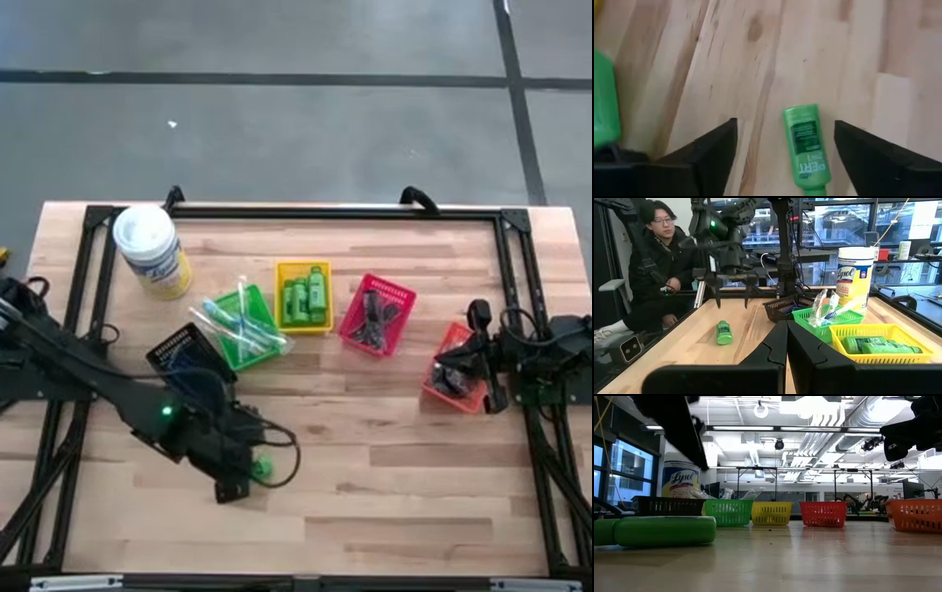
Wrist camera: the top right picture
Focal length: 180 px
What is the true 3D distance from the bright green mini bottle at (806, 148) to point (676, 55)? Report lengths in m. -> About 0.19 meters
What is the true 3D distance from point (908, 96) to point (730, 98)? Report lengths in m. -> About 0.22 meters
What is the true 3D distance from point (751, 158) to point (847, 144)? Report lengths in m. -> About 0.14 meters
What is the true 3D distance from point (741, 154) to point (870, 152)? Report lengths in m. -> About 0.16 meters
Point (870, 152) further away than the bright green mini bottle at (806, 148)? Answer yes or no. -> No
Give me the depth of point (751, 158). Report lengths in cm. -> About 20 centimeters
